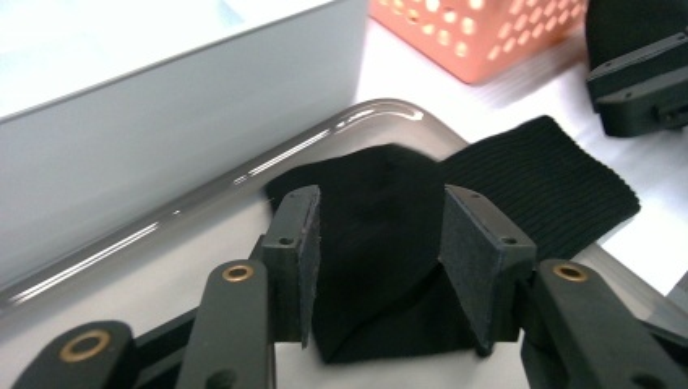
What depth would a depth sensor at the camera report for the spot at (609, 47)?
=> 8.5 inches
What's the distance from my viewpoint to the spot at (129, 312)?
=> 5.8 inches
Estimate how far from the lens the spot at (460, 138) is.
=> 7.9 inches
